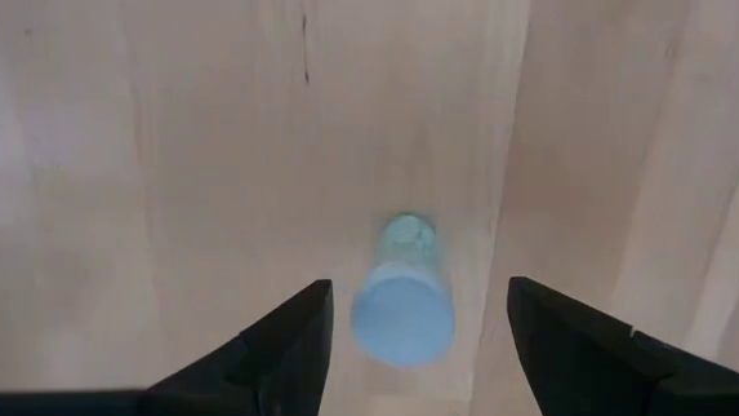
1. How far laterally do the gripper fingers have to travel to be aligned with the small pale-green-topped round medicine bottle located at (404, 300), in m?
Left 0.005m.
